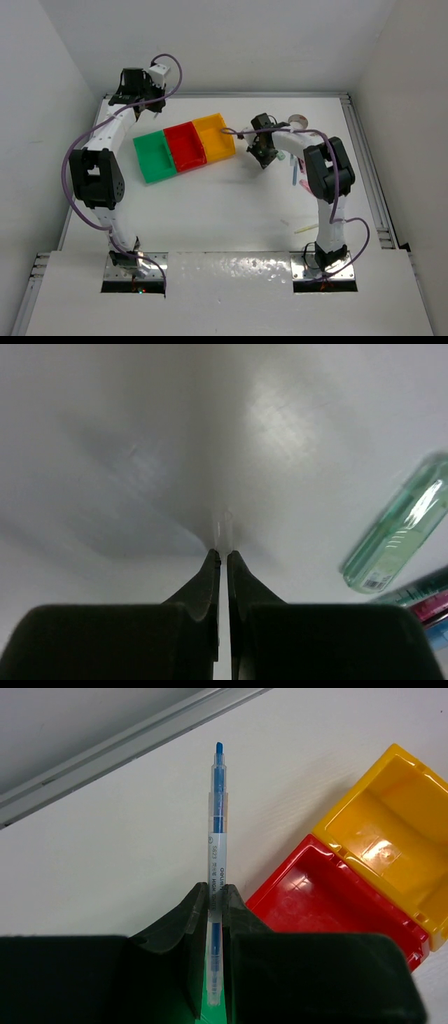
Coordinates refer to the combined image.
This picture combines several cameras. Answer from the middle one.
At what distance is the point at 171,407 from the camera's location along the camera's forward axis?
0.108m

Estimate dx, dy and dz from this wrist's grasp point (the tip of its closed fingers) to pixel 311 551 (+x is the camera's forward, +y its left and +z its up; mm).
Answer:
(8, -50, 2)

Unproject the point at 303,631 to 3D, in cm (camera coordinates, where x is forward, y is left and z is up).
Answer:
(3.2, -0.9, -1.4)

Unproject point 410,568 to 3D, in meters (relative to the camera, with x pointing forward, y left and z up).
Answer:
(0.171, -0.115, -0.034)

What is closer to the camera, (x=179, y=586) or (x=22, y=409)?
(x=22, y=409)

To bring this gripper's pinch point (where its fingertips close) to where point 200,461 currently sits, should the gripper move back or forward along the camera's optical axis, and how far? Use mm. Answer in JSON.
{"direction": "back", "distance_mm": 27}

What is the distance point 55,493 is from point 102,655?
117mm

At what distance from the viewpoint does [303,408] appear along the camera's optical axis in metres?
0.112

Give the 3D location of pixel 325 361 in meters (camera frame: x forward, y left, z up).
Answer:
(0.102, -0.037, 0.057)

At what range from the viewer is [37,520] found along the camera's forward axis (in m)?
0.133

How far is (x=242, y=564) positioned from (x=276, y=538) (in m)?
0.038

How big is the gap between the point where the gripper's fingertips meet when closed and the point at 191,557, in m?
0.018

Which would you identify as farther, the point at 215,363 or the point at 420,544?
the point at 420,544

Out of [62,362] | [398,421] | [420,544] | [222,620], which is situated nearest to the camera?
[62,362]

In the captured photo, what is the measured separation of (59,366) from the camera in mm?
97

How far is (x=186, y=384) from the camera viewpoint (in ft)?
0.340

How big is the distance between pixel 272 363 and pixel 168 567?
0.371 ft

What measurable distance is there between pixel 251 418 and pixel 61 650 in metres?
0.102

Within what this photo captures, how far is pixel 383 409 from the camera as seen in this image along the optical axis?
0.114 metres

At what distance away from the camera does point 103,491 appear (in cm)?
12.7

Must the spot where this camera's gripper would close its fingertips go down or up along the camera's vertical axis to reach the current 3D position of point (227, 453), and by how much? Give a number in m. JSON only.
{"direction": "up", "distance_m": 0.050}

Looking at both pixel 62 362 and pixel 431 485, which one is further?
pixel 431 485

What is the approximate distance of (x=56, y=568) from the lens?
15.0cm

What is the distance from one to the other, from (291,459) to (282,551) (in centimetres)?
5.5

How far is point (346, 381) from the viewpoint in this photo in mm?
107

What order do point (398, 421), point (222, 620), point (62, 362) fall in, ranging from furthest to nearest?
point (222, 620) > point (398, 421) > point (62, 362)

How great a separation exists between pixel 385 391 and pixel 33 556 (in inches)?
7.29
